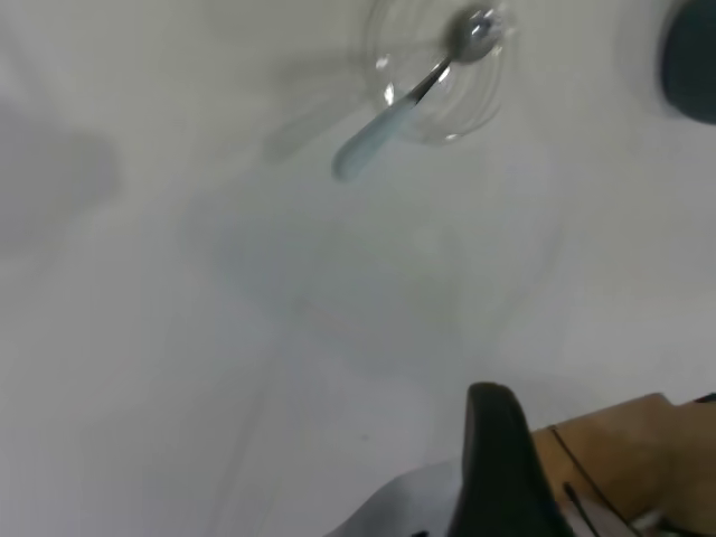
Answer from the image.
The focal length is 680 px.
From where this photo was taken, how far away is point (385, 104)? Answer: 357mm.
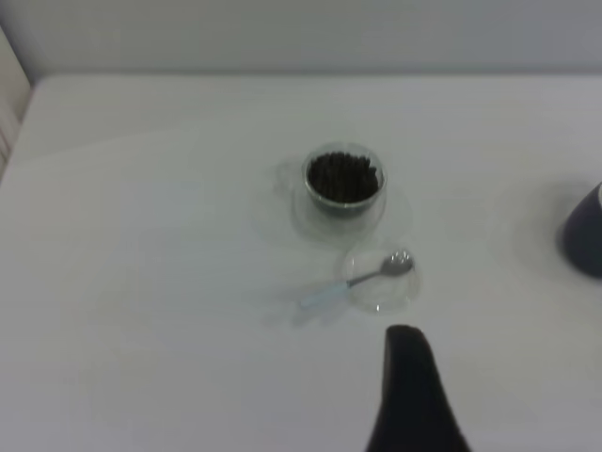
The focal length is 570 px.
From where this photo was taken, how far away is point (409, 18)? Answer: 724mm.
